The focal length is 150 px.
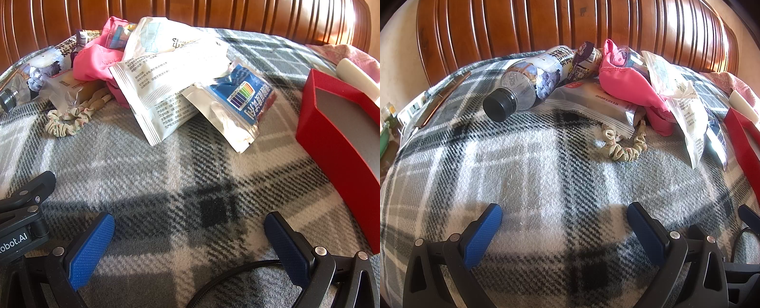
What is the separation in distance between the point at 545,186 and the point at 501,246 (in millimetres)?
57

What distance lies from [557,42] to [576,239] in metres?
0.455

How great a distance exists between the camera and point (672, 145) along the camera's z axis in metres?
0.141

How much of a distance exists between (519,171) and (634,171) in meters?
0.099

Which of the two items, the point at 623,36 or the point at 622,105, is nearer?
the point at 622,105

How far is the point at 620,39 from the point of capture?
0.360 m

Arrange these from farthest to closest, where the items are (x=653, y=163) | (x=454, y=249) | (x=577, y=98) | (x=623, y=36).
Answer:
(x=623, y=36) > (x=577, y=98) > (x=653, y=163) > (x=454, y=249)

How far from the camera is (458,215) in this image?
0.091 metres

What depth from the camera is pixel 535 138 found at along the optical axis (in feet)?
0.468

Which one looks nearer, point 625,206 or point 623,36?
point 625,206

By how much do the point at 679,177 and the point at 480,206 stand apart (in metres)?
0.179

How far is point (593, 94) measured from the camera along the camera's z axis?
0.466ft

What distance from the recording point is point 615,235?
0.091 metres

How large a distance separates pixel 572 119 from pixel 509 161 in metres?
0.080

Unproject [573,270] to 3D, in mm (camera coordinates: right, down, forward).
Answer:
(3, 75, 77)

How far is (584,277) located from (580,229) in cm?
3.5

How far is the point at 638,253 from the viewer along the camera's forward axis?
0.270 feet

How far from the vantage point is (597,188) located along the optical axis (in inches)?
4.44

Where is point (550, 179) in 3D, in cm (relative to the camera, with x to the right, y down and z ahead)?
(-1.5, 2.0, 11.6)

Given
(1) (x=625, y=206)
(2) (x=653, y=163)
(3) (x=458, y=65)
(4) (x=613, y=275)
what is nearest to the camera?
(4) (x=613, y=275)

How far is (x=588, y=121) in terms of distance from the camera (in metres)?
0.159

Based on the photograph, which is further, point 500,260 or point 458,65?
point 458,65

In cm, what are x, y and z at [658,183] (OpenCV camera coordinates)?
(7.7, 2.5, 11.5)
